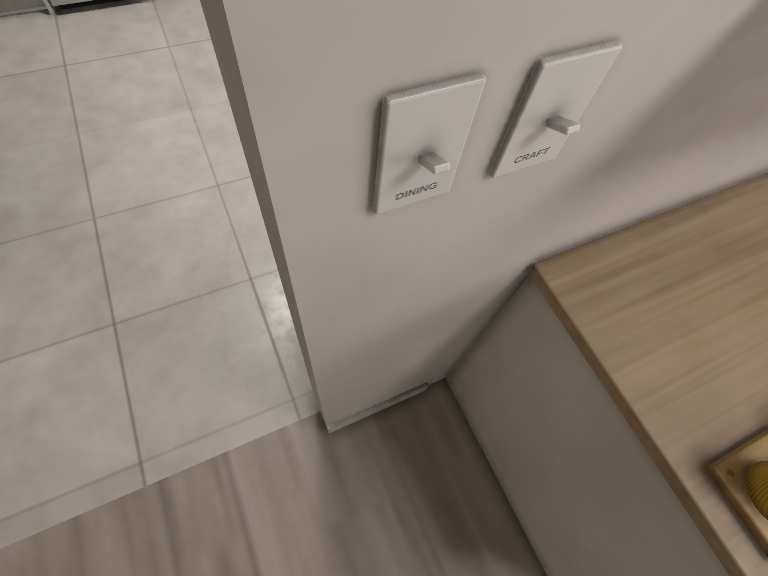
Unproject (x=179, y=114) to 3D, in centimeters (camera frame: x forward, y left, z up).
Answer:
(180.6, 87.8, 74.5)

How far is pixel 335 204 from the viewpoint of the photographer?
13.46 inches

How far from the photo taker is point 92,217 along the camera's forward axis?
154.1 centimetres

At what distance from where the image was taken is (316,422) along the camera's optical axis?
128.1 cm

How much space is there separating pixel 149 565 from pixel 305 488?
424 mm

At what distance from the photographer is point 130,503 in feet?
3.758

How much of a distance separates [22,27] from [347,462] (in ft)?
8.089

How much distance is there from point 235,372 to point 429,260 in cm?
101.2

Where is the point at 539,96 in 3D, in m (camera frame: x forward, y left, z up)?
(0.321, -0.119, 0.146)

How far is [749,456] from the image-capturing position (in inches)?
22.07

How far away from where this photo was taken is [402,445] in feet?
4.170

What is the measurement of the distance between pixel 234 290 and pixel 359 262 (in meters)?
1.125

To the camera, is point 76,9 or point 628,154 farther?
point 76,9

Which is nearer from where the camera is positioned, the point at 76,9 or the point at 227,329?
the point at 227,329

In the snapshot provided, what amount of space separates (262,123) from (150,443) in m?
1.266

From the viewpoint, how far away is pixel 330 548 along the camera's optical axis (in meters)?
1.136

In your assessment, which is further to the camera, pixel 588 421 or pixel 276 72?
pixel 588 421

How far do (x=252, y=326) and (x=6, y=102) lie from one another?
4.907ft

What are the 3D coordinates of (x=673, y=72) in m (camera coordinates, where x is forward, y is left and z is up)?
(0.387, -0.266, 0.198)

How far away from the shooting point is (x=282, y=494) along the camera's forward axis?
3.889 feet

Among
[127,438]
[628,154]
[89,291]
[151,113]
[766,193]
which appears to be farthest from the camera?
[151,113]

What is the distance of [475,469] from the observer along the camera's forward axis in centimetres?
125.7

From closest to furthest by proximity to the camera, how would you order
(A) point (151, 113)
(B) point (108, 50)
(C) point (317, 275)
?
(C) point (317, 275)
(A) point (151, 113)
(B) point (108, 50)
